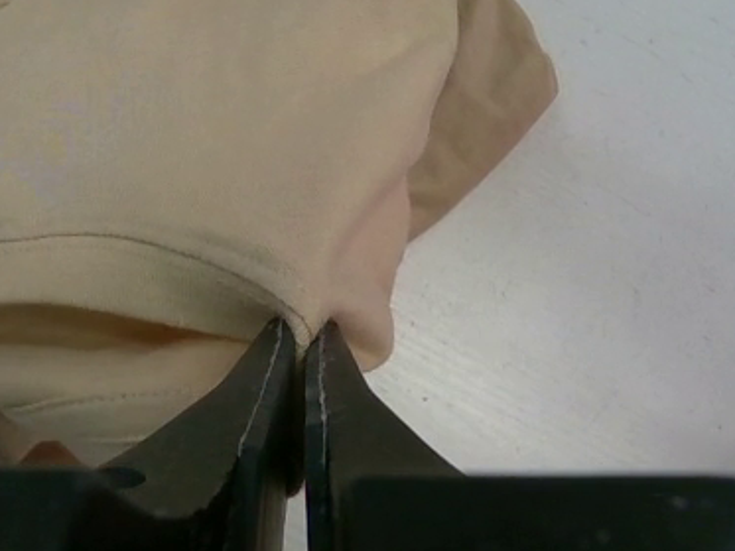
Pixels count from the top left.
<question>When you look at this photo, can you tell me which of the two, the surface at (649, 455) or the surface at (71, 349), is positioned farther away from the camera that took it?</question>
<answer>The farther one is the surface at (649, 455).</answer>
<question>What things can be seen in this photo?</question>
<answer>A piece of fabric that looks like a garment, a pale surface, and the dark jaws of a gripper.</answer>
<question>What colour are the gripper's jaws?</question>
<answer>Dark grey or black</answer>
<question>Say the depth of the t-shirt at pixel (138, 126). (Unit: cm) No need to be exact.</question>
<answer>It's roughly 21 centimetres from the lens.</answer>
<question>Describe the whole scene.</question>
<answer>A gripper's two dark jaws are closed on the edge of a beige piece of clothing, pinching a stitched band. The cloth fills much of the left and top of the view, with part of it sticking out to the right. The rest of the view is a plain whitish surface with small marks on it.</answer>
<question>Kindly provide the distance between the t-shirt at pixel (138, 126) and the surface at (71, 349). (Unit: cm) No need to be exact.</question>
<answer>The distance is about 6 centimetres.</answer>
